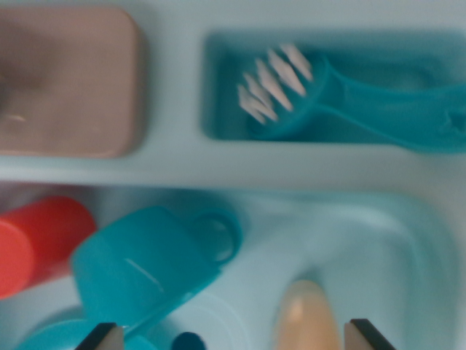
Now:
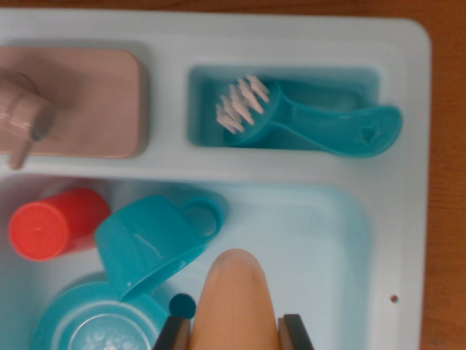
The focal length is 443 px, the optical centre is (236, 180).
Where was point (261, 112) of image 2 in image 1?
[303, 93]
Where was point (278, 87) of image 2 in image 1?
[324, 59]
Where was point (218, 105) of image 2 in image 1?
[240, 85]
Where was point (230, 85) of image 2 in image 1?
[256, 60]
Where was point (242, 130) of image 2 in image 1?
[274, 118]
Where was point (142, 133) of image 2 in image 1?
[137, 120]
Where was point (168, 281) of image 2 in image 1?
[169, 317]
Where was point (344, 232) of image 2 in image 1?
[402, 253]
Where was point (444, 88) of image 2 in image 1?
out of view
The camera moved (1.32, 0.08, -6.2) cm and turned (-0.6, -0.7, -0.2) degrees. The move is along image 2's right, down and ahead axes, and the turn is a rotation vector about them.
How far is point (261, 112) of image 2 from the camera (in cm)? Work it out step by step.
Match in image 1: (303, 93)
Lens distortion: small
Without the rotation = (303, 93) rotated by (0.6, 0.7, 0.2) degrees = (309, 88)
Parallax in x = 309 - 261 = 48 px
Pixels from centre = 309 - 236 = 73 px
Depth = (focal length * move right - pixels from centre * move ahead) / parallax = (443 * 1.32 - 73 * (-6.2)) / 48 = (584.76 - (-452.6)) / 48 = 1037.36 / 48 = 21.6 cm
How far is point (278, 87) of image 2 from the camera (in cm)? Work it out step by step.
Match in image 1: (324, 59)
Lens distortion: small
Without the rotation = (324, 59) rotated by (0.6, 0.7, 0.2) degrees = (330, 54)
Parallax in x = 330 - 278 = 52 px
Pixels from centre = 330 - 236 = 94 px
Depth = (focal length * move right - pixels from centre * move ahead) / parallax = (443 * 1.32 - 94 * (-6.2)) / 52 = (584.76 - (-582.8)) / 52 = 1167.56 / 52 = 22.5 cm
